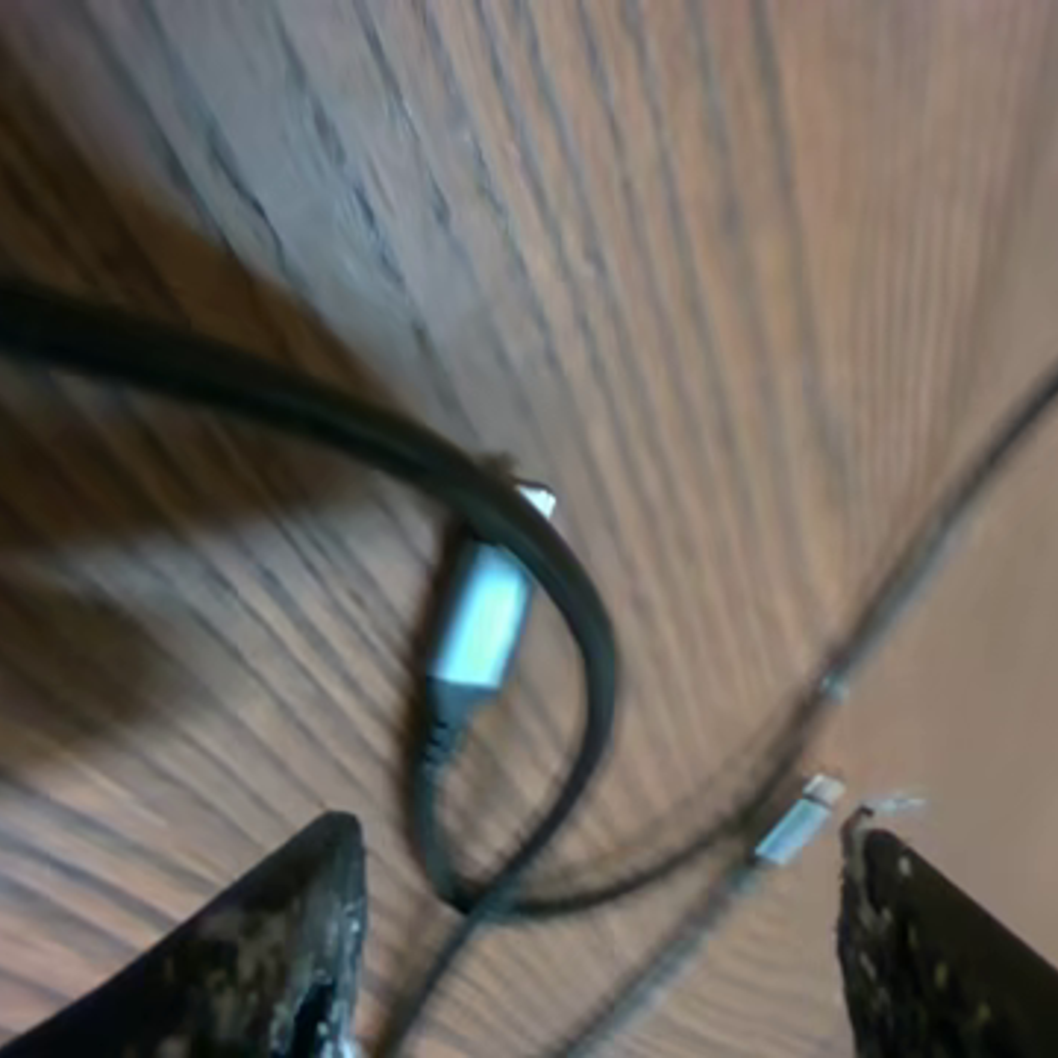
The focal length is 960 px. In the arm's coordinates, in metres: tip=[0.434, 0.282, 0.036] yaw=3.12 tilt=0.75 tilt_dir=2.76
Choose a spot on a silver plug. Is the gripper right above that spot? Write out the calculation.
Silver plug: at (474, 624)
Where the gripper would land: (392, 636)
Gap right in the image ≈ 0.009 m
Gap up in the image ≈ 0.000 m
Image right, in the arm's axes = (cos(yaw), sin(yaw)) = (cos(3.12), sin(3.12)) = (-1.000, 0.022)
Image up, in the arm's axes = (-sin(yaw), cos(yaw)) = (-0.022, -1.000)
Move = gap right × image right + gap up × image up = 0.009 × (-1.000, 0.022) + 0.000 × (-0.022, -1.000) = (-0.009, 0.000) m
Target = tip + move = (0.434, 0.282) + (-0.009, 0.000) = (0.425, 0.282) m
Length of the move = √((-0.009)² + 0.000²) = 0.009 m
Lined up (within 0.02 m)? 0.009 < 0.02, so yes
